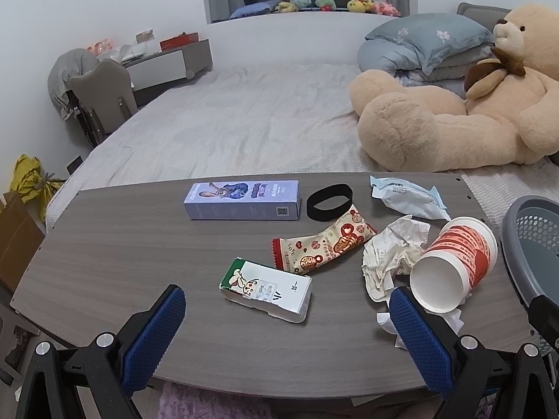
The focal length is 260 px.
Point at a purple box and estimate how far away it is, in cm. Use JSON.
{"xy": [254, 199], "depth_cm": 31.1}
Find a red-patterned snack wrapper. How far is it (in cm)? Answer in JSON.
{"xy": [298, 256], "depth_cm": 25.5}
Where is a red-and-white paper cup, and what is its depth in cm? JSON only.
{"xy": [461, 256], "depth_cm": 16.5}
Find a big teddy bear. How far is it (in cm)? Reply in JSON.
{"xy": [443, 133], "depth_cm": 47.6}
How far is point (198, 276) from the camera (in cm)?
27.1
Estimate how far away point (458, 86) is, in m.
0.90
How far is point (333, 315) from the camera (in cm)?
22.7
